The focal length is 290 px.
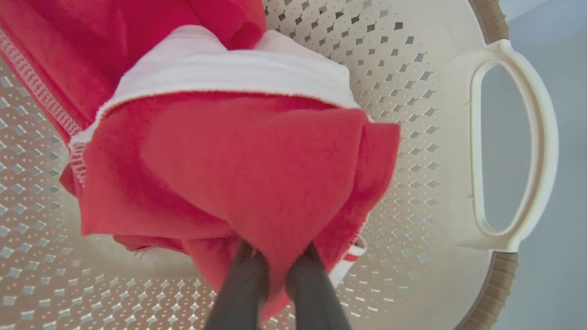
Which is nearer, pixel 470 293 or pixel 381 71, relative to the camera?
pixel 470 293

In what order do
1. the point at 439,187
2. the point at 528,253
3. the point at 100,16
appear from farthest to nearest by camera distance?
the point at 528,253
the point at 439,187
the point at 100,16

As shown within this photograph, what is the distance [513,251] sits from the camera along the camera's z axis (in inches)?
5.31

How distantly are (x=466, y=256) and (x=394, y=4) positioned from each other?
14.4 cm

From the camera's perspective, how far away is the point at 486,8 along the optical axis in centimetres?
14.0

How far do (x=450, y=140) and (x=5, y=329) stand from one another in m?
0.246

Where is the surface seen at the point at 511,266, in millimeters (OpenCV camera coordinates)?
(104, 48, 134)

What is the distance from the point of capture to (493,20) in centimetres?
13.9

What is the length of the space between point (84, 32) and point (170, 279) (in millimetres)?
164

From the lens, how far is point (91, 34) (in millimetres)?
127

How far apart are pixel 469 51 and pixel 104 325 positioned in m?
0.249

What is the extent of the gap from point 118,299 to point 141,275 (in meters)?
0.026

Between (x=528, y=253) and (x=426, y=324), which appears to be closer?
(x=426, y=324)

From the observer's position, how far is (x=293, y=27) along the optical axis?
0.177 meters

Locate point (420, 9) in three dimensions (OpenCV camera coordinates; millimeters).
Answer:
(70, -86, 156)

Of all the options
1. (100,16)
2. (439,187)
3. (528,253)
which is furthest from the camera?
(528,253)

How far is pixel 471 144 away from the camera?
0.511 feet

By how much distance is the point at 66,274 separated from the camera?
160mm

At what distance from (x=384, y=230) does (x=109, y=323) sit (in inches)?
7.01

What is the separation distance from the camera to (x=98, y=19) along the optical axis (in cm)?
12.5

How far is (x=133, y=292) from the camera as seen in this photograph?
178 millimetres

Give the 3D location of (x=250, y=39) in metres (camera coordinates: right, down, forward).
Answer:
(-0.023, -0.067, 0.150)
